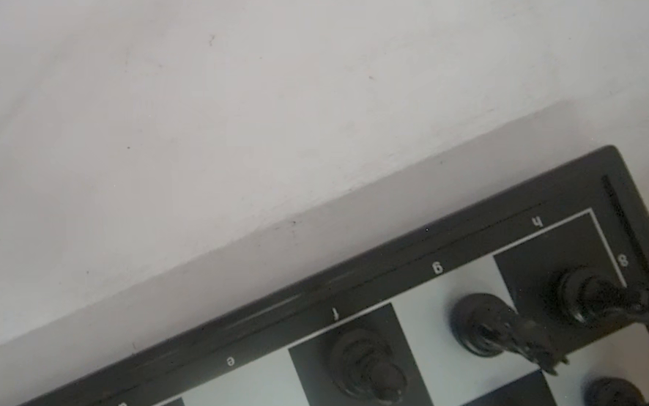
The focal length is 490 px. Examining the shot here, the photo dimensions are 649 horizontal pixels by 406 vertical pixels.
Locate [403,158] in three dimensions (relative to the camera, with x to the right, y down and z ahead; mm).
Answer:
(27, -15, 192)

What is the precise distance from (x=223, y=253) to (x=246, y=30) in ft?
0.259

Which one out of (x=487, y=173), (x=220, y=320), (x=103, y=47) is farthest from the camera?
(x=487, y=173)

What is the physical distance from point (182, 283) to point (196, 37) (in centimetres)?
8.5

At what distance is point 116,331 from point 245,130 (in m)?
0.082

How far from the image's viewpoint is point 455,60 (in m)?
0.200

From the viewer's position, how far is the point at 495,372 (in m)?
0.169

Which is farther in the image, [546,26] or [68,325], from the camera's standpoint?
[546,26]

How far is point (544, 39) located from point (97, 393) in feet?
0.653

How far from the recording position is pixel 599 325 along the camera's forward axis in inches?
6.98

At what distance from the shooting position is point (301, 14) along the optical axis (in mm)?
189

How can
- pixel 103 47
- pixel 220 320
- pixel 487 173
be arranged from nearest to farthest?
pixel 220 320 < pixel 103 47 < pixel 487 173

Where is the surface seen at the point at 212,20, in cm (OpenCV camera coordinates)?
(-4.3, -6.5, 18.1)

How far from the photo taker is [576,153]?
20.6cm

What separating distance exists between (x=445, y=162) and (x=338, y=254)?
0.051 metres

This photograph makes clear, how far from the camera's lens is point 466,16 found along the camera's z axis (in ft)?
0.666

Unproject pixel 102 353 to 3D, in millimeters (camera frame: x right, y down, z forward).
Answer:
(-78, 49, 160)

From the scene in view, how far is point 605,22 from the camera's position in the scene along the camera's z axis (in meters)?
0.215

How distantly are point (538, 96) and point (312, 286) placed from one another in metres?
0.113

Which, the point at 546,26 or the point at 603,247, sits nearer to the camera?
the point at 603,247

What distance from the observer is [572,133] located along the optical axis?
0.678ft

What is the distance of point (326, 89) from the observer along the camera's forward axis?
188 millimetres
